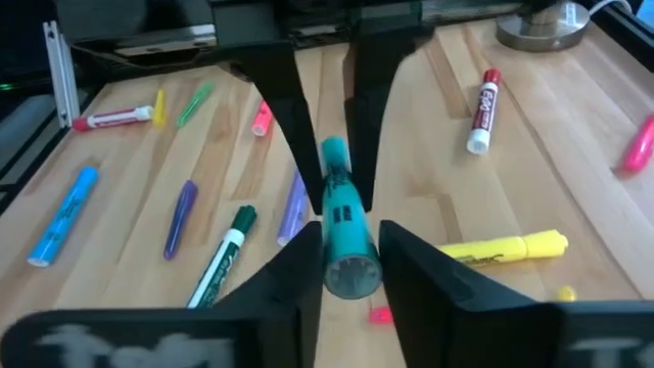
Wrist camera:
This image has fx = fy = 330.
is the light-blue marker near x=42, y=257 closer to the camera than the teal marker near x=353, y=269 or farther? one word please farther
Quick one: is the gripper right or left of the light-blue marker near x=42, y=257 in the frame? right
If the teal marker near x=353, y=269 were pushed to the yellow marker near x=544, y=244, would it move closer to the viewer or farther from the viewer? farther
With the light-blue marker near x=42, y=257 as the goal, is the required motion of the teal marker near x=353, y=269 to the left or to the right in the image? left
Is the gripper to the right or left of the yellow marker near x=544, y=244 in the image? left
